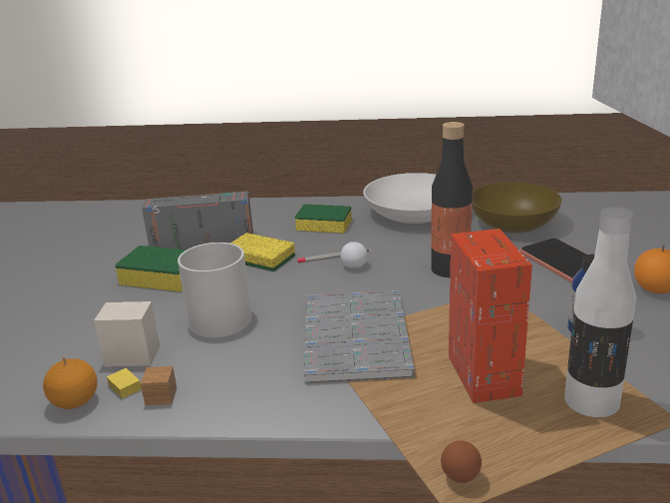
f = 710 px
Question: What depth does the camera see the mug at (x=215, y=289) at? [inches]
Answer: roughly 36.7 in

Question: What depth does the camera see the bottle at (x=450, y=199) at? [inches]
Answer: roughly 40.3 in

Question: What depth does the camera see the block at (x=159, y=385) at? [inches]
Answer: roughly 32.5 in

Question: What depth does the camera see the bowl at (x=402, y=197) at? [inches]
Answer: roughly 53.3 in

